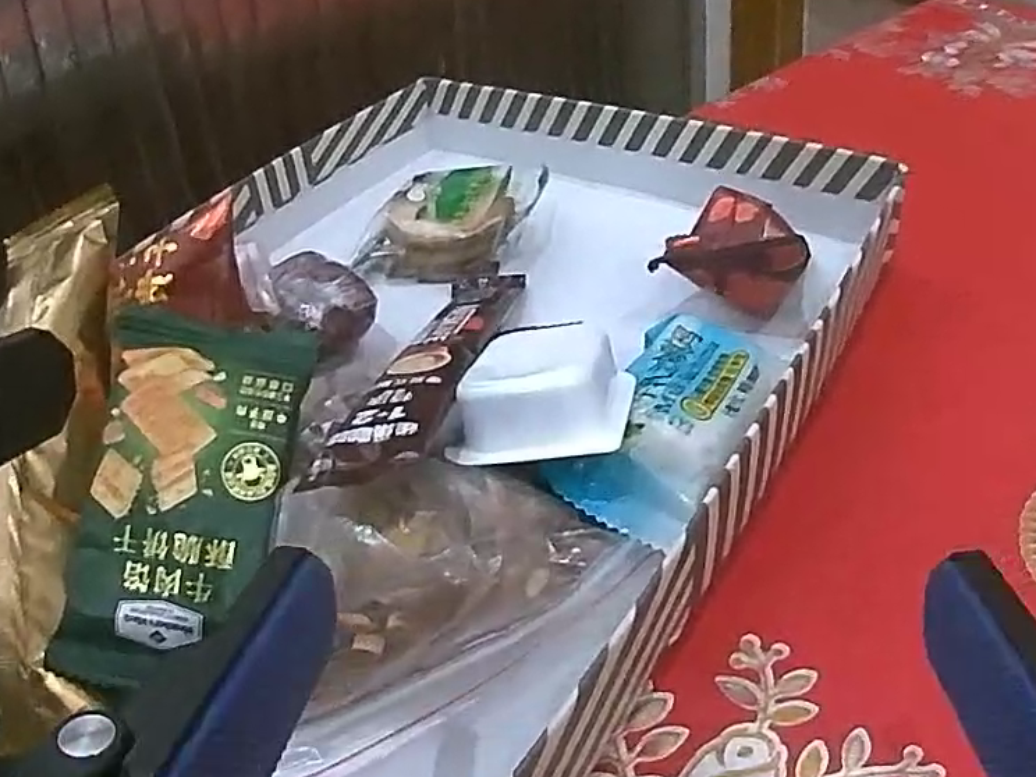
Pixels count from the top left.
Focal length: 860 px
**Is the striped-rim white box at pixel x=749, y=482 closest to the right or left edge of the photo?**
Right.

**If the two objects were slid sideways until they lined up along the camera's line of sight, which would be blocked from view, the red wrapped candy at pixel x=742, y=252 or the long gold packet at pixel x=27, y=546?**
The red wrapped candy.

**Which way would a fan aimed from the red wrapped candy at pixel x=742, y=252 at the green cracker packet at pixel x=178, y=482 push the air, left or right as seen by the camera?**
Left.

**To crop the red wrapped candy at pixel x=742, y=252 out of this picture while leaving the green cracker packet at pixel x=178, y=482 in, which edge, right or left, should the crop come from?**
Right.

